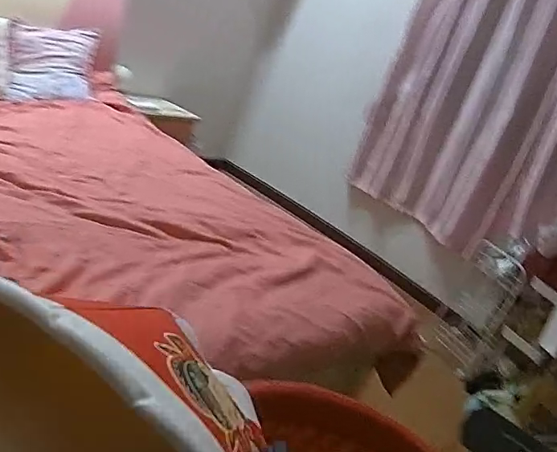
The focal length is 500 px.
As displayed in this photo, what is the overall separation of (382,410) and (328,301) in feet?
2.193

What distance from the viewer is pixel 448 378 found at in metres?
1.899

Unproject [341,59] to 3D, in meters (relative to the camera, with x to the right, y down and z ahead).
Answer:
(0.372, -1.008, 2.829)

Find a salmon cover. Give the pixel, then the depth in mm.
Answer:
[71, 212], 1127 mm

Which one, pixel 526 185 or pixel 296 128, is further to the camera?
pixel 296 128

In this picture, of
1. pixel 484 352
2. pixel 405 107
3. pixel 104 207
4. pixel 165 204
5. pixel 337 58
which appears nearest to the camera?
pixel 104 207

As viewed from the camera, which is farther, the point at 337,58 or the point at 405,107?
the point at 337,58

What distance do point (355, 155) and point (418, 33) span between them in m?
0.774

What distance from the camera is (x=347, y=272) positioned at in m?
1.291

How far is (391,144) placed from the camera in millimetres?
2584

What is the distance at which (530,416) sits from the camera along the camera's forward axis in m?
1.616

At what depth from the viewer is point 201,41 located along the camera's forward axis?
2.825 metres

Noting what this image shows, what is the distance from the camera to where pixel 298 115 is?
3.046m

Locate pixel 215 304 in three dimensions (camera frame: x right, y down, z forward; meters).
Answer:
(-0.121, 0.149, 0.933)

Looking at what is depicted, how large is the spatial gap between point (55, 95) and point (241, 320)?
1.617m

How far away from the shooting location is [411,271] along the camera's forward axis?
2.598 metres

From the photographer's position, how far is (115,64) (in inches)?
94.58

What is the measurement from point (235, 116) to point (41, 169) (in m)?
2.102
